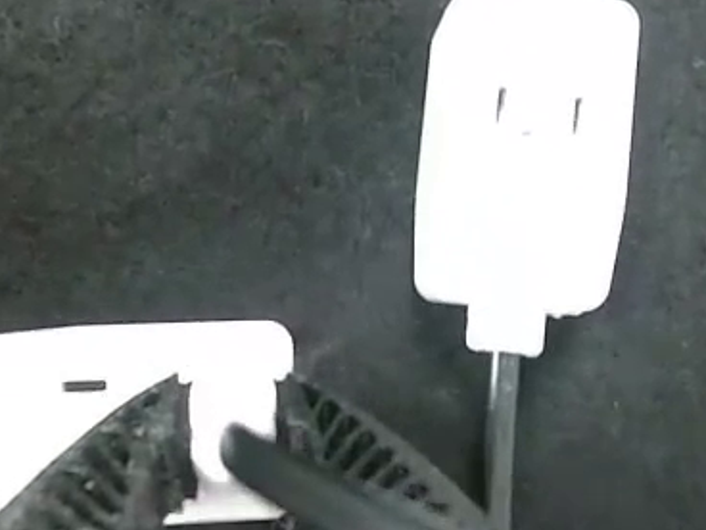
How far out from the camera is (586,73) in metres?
0.135

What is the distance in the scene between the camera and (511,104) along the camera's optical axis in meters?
0.134

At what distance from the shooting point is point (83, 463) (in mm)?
106

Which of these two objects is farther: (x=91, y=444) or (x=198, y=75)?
(x=198, y=75)

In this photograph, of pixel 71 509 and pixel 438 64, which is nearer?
pixel 71 509

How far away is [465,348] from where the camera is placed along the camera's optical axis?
14.8 centimetres

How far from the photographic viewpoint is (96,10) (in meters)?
0.147

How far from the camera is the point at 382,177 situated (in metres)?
0.150

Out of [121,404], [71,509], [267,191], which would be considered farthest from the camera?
[267,191]

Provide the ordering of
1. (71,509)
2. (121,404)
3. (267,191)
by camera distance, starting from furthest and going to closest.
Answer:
(267,191) > (121,404) > (71,509)

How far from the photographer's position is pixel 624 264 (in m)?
0.153

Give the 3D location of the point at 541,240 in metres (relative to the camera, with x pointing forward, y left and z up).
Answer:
(0.133, -0.028, 0.004)

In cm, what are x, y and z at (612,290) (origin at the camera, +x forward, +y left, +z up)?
(15.2, -4.4, -0.5)

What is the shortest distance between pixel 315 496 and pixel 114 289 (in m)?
0.061

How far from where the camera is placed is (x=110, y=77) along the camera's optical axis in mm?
146

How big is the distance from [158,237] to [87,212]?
1.3 cm

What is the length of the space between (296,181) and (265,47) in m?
0.024

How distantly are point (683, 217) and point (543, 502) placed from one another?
5.4 cm

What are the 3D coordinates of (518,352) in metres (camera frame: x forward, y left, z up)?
(0.135, -0.025, -0.013)

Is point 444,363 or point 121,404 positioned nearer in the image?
point 121,404

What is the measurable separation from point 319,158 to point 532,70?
3.7cm

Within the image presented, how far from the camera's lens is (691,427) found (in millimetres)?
151

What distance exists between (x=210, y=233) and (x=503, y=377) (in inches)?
2.12
